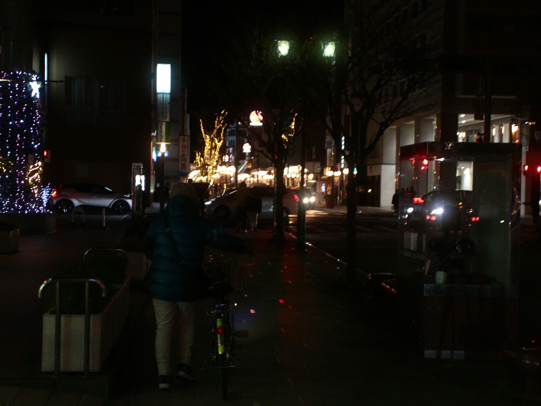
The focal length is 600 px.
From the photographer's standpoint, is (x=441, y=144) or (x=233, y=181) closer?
(x=441, y=144)

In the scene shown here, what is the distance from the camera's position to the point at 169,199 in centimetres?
554

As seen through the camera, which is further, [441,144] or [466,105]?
[466,105]

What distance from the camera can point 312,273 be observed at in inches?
508

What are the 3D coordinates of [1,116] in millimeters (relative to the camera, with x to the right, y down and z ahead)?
(-8890, -2878, 19743)

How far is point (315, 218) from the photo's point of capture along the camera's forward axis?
33489 millimetres

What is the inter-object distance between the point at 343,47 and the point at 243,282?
16.1 ft

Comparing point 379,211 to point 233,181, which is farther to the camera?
point 233,181

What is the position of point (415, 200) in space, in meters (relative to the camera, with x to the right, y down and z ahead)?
(1.82, -0.04, 7.48)

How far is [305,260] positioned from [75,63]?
26.2 meters

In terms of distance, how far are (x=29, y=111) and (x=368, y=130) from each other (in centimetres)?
3423

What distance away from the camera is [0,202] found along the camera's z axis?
65.9 feet

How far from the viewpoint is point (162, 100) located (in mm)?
30024

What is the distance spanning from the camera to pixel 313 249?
1767 centimetres

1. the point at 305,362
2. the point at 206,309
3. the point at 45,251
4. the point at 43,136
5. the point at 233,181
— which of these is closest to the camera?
the point at 305,362

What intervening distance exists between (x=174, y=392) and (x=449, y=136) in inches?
1468

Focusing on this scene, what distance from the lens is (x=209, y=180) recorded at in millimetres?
62373

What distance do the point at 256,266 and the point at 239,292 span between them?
3.58 metres

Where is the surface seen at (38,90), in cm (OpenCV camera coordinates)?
(-830, -401, 2133)

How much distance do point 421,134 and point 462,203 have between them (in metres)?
37.0

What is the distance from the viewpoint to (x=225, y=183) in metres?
66.8

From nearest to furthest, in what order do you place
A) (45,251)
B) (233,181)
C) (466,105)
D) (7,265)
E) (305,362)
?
(305,362)
(7,265)
(45,251)
(466,105)
(233,181)

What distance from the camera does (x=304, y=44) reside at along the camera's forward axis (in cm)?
1429
